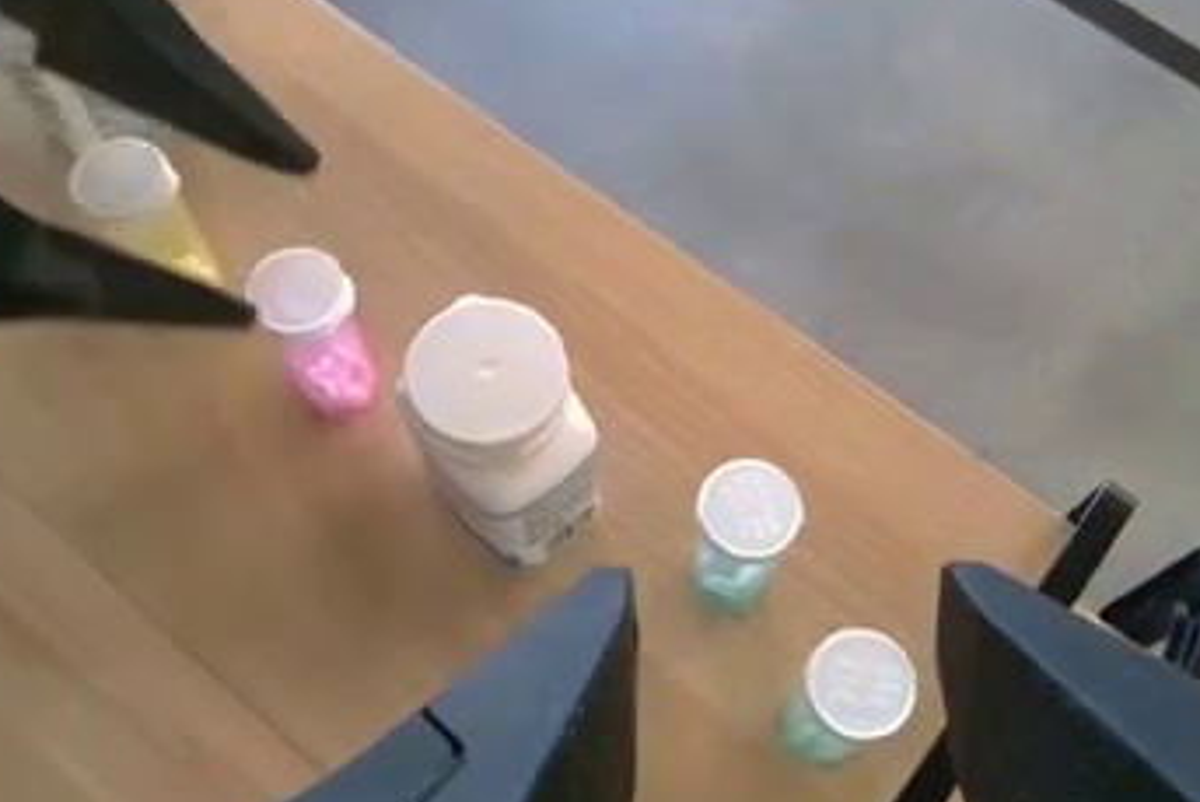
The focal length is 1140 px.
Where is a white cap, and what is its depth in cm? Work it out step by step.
Pixel: (858, 663)
Edges: (806, 686), (914, 686)
Span in the image = 914 - 806 = 108 px
Real span ≈ 2.6 cm
Depth = focal length × real span / span in the image = 1140 × 2.6 / 108 = 27.4 cm
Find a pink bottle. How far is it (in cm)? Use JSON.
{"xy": [299, 285], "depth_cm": 30.4}
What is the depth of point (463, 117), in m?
0.407
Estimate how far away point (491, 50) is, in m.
1.688
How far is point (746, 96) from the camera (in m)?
1.679
